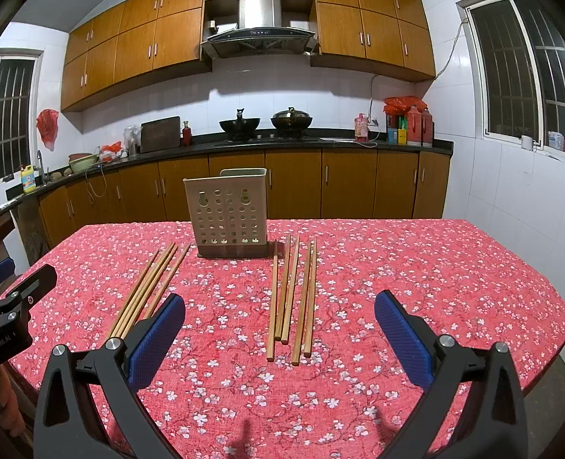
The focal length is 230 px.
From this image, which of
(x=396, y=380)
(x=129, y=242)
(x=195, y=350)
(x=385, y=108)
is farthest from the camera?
(x=385, y=108)

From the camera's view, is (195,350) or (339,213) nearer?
(195,350)

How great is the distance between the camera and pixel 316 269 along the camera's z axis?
352 mm

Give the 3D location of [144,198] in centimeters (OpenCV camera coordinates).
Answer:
(-100.8, -22.9, 144.2)

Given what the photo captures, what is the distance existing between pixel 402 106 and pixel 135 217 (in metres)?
2.40

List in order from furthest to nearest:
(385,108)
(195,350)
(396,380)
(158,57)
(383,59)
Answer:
(385,108) > (383,59) > (158,57) > (195,350) > (396,380)

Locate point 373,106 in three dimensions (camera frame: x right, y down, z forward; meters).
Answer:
(0.850, -1.150, 1.794)

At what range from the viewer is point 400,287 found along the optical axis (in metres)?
0.29

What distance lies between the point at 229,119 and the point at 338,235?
1.73 m

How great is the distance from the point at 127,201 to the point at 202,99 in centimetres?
107.5

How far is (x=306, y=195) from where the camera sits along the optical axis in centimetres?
153.6

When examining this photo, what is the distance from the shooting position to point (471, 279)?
0.939ft

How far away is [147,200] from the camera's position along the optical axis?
4.769ft

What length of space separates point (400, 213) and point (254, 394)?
1.77m

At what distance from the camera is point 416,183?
1.53 m

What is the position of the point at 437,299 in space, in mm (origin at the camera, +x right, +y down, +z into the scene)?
(220, 99, 260)

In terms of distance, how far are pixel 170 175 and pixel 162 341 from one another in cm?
156.1

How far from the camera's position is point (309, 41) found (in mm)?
1295

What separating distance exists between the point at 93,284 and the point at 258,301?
11.73 inches

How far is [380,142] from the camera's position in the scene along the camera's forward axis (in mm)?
1570

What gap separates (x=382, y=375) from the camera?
0.17 m
